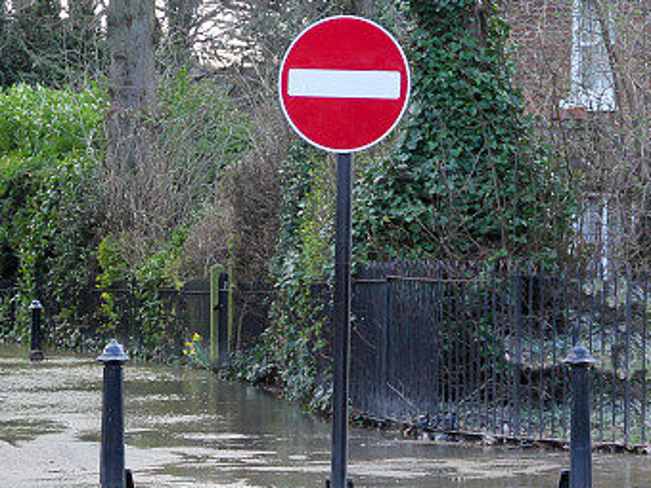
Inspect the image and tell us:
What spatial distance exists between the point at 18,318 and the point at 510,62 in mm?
16746

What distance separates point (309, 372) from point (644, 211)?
3911 millimetres

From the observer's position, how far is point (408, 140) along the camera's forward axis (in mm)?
17137

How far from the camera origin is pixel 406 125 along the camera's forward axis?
56.8 ft

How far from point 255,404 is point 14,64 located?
2348 centimetres

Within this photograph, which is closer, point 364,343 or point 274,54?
point 364,343

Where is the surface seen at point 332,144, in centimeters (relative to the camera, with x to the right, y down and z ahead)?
(4, -61, 1122)

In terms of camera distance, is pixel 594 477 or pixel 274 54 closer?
pixel 594 477

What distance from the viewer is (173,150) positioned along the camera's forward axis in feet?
94.0

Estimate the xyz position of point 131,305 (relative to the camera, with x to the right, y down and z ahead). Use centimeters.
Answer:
(-298, 94, 2828)

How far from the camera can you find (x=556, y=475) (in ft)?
44.0

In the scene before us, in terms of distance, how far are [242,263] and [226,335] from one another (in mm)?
1157

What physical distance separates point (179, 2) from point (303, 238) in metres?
24.1

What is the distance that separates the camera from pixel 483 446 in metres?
15.4

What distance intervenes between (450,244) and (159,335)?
35.9ft

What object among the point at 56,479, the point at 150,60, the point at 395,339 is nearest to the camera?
the point at 56,479

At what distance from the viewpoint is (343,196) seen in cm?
1147

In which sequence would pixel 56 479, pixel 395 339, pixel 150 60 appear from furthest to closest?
pixel 150 60, pixel 395 339, pixel 56 479

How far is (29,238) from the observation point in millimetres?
31675

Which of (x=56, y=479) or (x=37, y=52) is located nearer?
(x=56, y=479)

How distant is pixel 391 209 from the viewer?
17094mm

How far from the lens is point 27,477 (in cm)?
1335

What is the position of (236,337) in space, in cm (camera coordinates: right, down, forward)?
(-115, 121, 2381)
